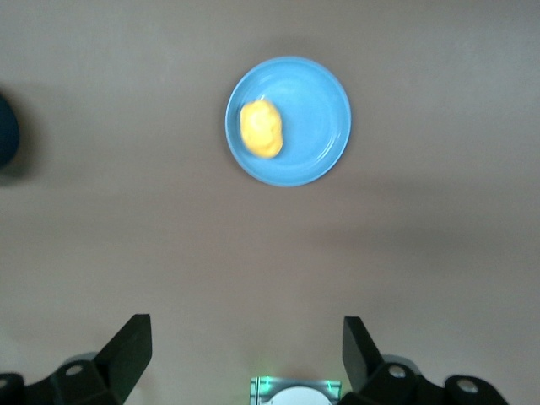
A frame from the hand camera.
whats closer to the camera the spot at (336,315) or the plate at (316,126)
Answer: the plate at (316,126)
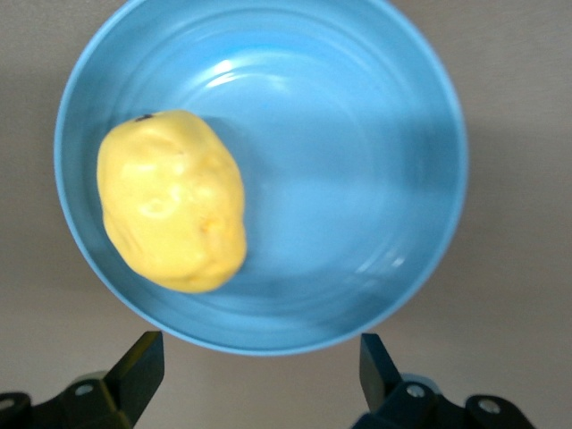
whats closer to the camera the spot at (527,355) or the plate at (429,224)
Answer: the plate at (429,224)
